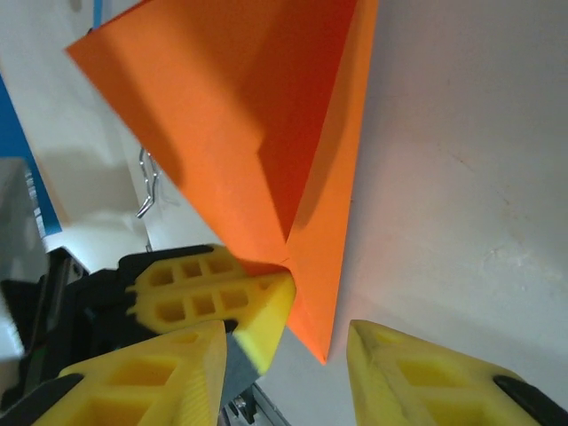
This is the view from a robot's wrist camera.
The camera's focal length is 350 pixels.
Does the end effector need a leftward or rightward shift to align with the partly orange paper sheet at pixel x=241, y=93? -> Left.
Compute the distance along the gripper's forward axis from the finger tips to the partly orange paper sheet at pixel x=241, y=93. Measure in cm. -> 3.3 cm.
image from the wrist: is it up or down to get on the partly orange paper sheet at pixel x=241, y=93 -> Up.
